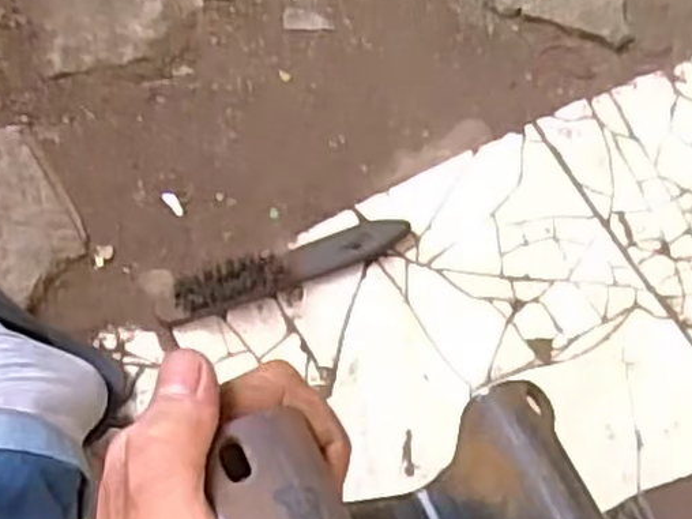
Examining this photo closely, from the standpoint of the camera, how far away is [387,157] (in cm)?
90.6

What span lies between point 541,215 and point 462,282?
105 mm

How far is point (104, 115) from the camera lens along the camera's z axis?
90.1 centimetres

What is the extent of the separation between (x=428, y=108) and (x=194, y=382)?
28.73 inches

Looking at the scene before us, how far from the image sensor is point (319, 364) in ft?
2.672

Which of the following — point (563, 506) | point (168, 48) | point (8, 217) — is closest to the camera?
point (563, 506)

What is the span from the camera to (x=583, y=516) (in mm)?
305

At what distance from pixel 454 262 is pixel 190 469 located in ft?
2.187

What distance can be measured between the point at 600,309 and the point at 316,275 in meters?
0.258

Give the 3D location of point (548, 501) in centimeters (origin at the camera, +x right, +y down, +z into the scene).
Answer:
(6.6, 7.9, 30.7)

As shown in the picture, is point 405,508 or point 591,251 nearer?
point 405,508

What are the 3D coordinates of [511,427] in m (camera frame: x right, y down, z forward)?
(0.056, 0.057, 0.322)

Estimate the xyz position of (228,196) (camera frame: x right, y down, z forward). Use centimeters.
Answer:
(-10.8, -5.7, 87.5)

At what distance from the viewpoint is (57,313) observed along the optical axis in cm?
81.7

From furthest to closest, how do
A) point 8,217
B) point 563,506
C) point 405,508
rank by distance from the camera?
point 8,217 → point 405,508 → point 563,506

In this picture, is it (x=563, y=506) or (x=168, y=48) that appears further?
(x=168, y=48)

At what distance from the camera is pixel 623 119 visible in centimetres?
94.9

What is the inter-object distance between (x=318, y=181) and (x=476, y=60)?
0.676 ft

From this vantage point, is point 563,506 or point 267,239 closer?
point 563,506

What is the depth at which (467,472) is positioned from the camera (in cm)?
33.0

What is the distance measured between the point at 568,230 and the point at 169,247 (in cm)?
36.7

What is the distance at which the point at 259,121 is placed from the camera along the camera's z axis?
2.999 ft

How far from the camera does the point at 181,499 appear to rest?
0.697 feet
